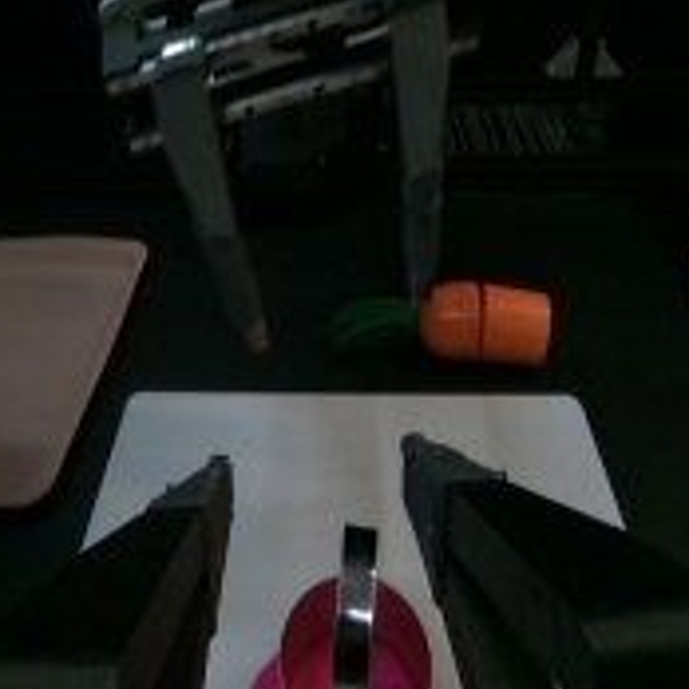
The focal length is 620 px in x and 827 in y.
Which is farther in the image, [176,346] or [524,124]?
[524,124]

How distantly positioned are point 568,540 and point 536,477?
0.831ft

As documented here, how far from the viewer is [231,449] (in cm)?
34.4

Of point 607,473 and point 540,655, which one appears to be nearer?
point 540,655

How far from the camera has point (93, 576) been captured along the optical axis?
0.286 feet

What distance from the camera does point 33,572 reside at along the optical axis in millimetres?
288

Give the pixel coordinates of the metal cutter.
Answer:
(362, 643)

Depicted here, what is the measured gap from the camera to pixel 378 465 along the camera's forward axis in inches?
13.29

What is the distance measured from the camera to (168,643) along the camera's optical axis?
89 millimetres

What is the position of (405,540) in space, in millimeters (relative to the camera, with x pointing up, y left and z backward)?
(-73, -30, -306)

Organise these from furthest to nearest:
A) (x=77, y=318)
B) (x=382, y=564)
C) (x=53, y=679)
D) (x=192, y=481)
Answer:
(x=77, y=318), (x=382, y=564), (x=192, y=481), (x=53, y=679)

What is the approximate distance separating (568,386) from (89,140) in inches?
19.19

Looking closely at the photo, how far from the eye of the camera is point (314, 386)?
37.9 centimetres

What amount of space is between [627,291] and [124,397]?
1.129 ft

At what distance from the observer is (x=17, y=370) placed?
385mm

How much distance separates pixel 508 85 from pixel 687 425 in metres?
0.37

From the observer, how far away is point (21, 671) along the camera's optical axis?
2.68 inches

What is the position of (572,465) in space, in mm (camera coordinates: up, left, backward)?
(-49, -122, -340)
